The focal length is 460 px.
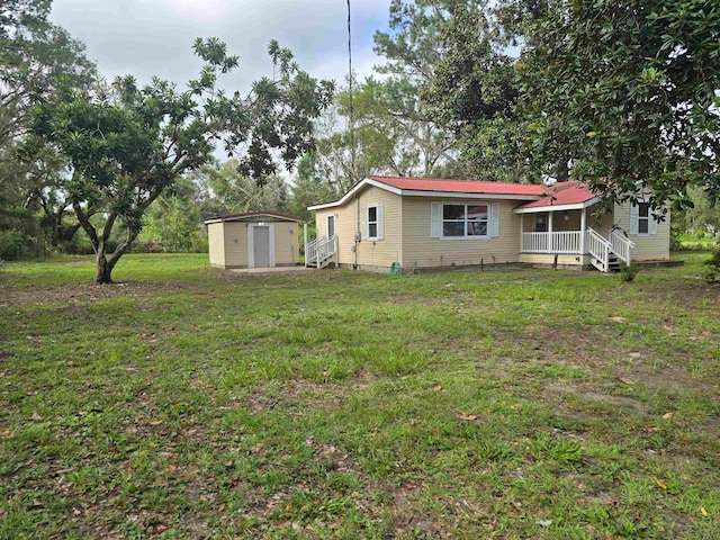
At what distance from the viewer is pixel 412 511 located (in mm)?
2268

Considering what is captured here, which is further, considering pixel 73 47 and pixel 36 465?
pixel 73 47

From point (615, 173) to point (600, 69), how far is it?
102cm

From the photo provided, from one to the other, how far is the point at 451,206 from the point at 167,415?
12.8 meters

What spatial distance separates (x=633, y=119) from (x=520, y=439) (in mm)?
2963

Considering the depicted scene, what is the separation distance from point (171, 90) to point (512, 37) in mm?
15597

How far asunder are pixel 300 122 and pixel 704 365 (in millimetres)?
12093

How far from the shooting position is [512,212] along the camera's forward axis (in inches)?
637

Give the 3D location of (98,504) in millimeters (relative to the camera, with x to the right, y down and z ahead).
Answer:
(-1342, 1203, 2340)

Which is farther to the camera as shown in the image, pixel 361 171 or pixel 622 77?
pixel 361 171

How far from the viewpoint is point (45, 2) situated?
20141mm

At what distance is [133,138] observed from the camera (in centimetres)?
1132

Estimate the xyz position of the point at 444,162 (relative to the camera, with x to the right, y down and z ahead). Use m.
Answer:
(6.13, -7.76, 32.94)

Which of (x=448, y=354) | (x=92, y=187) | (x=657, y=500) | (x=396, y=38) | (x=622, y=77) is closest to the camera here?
(x=657, y=500)

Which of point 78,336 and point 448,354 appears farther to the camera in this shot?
point 78,336

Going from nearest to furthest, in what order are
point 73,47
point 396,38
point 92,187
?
point 92,187 < point 73,47 < point 396,38

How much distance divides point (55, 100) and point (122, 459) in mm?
12453

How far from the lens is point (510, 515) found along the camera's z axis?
2207 millimetres

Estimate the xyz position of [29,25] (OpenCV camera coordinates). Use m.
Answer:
(-14.47, -10.72, 19.98)

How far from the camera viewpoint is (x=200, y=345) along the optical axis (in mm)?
5457

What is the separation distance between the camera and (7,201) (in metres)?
21.8

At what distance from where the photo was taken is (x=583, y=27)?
4328mm

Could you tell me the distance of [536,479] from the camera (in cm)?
251
